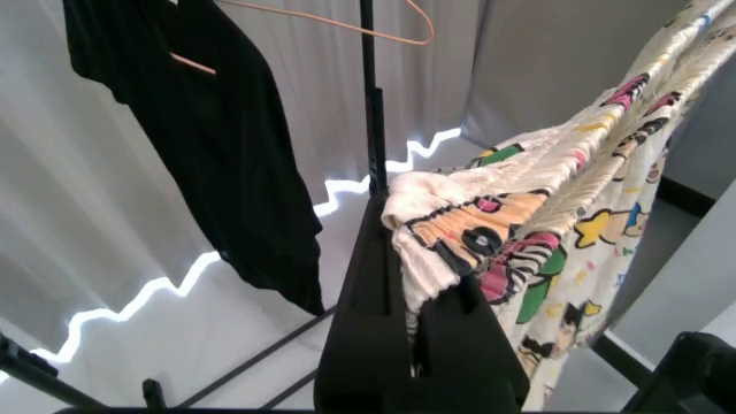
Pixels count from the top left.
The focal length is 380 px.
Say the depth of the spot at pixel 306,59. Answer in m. around 1.206 meters
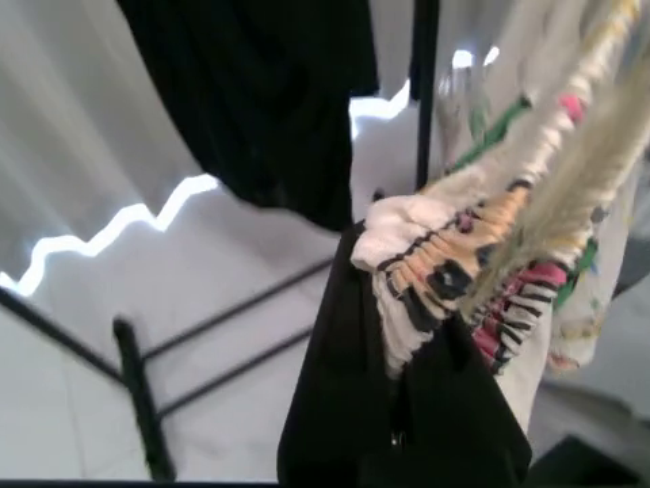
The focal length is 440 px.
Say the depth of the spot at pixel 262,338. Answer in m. around 1.010 meters
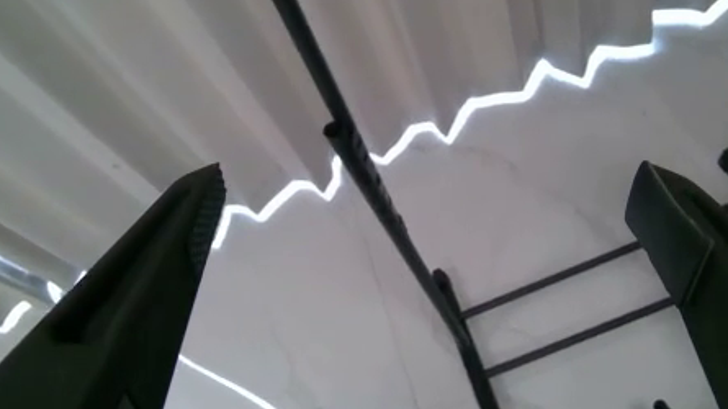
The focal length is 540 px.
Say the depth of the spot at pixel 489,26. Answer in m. around 1.310 meters
